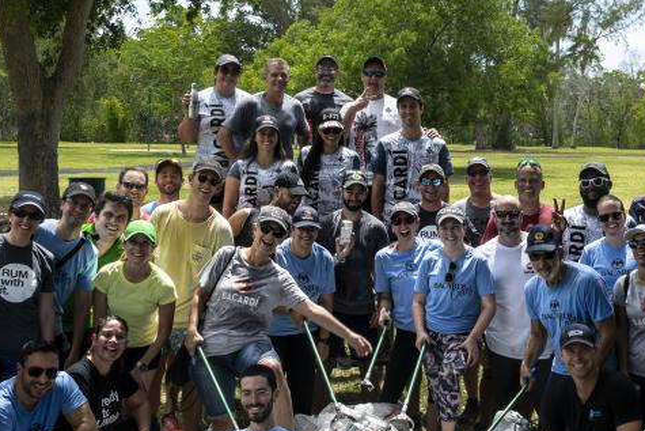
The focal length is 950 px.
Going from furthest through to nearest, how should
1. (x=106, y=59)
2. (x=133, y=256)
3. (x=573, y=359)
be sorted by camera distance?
(x=106, y=59), (x=133, y=256), (x=573, y=359)

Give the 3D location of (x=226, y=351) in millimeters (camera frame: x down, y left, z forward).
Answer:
(895, 626, 6338)

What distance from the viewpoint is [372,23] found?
3308 cm

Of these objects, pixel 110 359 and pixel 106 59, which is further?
pixel 106 59

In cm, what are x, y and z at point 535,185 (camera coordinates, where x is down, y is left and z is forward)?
(-23, -158, 697)

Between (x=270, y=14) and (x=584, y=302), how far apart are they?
49.6 meters

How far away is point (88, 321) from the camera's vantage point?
6.78 metres

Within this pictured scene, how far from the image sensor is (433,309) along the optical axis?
658 cm

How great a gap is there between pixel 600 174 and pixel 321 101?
134 inches

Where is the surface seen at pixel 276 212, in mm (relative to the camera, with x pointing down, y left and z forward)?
(-15, 295, 6334)

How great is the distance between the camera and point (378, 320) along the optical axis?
7.08 metres

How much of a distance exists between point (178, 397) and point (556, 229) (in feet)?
11.8

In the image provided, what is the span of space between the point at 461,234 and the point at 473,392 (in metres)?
1.52

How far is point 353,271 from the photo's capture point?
748 cm

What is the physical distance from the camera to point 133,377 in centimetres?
621

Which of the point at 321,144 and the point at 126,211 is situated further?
the point at 321,144

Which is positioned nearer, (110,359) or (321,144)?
(110,359)

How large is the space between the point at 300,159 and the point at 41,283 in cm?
323

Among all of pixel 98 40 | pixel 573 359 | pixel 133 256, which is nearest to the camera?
pixel 573 359

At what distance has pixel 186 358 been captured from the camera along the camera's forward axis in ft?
22.2

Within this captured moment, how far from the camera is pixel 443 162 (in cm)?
857

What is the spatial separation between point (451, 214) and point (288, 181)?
148cm

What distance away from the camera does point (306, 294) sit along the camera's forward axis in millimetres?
6927
